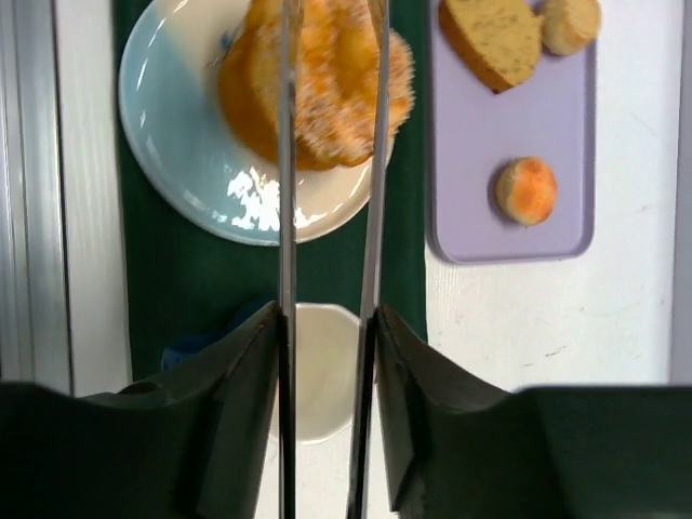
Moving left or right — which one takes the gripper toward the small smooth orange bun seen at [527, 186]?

Right.

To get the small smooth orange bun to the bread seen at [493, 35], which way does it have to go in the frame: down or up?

Up.

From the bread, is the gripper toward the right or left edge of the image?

Left.

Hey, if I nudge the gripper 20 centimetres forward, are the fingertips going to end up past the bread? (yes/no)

No.

